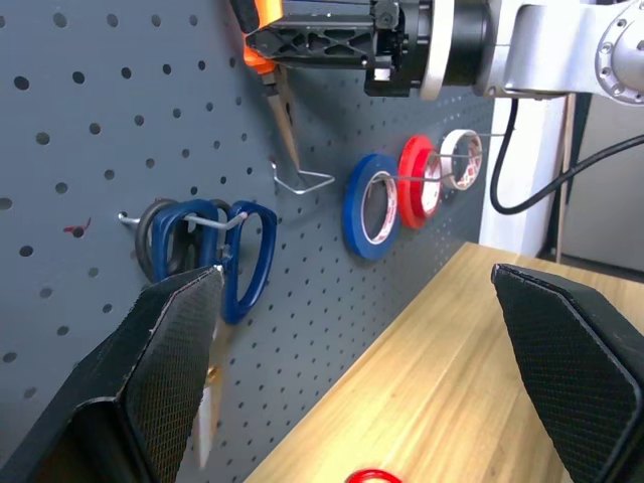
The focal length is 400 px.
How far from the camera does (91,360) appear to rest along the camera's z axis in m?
0.064

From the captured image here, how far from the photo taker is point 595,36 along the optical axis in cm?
20.5

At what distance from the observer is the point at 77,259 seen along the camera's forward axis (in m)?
0.208

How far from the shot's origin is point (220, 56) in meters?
0.248

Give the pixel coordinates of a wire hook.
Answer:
(301, 181)

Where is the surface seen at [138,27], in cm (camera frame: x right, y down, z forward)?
(-9.7, -11.4, 20.5)

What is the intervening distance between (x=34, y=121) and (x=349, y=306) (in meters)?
0.329

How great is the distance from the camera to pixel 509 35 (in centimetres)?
21.3

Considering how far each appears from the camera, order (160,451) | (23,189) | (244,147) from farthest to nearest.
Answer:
(244,147) → (23,189) → (160,451)

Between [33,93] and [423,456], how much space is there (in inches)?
15.72

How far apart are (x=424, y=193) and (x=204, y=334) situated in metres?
0.419

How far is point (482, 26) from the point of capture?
217 millimetres

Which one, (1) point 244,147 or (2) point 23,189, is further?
(1) point 244,147

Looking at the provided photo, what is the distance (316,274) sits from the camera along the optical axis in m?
0.376

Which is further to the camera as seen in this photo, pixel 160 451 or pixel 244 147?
pixel 244 147

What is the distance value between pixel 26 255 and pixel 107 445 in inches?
6.87

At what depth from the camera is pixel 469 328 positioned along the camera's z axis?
0.517m

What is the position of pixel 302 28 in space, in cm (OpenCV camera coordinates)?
(-1.1, -11.8, 21.5)
